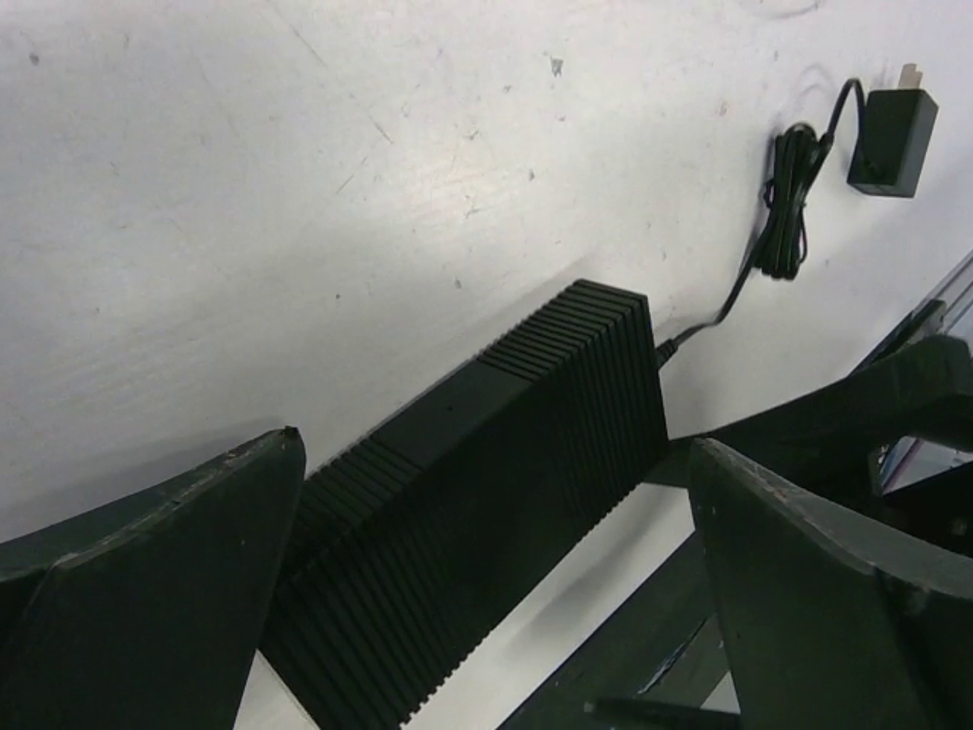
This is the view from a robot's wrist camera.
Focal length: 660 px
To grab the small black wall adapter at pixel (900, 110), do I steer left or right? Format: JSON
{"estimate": "right"}
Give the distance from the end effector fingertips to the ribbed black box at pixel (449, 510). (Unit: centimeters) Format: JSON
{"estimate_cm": 2.7}
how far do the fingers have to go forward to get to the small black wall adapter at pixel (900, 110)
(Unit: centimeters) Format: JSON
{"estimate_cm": 23.5}
